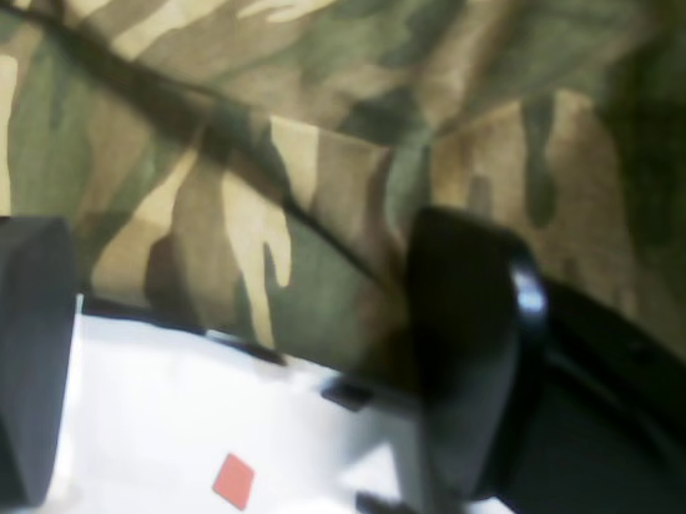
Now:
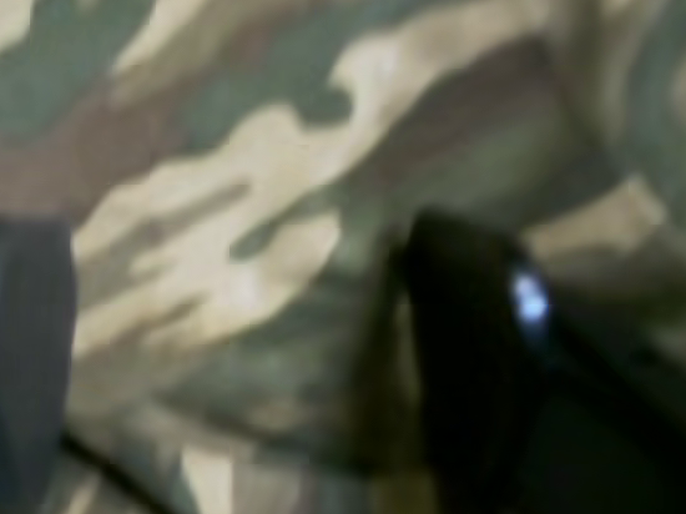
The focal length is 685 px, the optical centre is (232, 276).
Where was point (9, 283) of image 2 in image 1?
on the gripper
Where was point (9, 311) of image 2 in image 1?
on the gripper
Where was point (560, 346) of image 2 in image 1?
on the gripper
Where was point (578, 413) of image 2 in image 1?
on the gripper
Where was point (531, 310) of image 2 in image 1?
on the gripper
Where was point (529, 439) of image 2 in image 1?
on the gripper
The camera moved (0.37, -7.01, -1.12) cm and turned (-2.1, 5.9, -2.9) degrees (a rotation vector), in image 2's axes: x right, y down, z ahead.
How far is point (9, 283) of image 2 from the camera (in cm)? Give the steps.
Same point in image 1: it moves with the camera, so can't triangulate
Estimated depth ≈ 8.2 cm
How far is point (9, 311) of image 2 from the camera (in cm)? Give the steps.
Same point in image 1: it moves with the camera, so can't triangulate
Estimated depth ≈ 8.2 cm
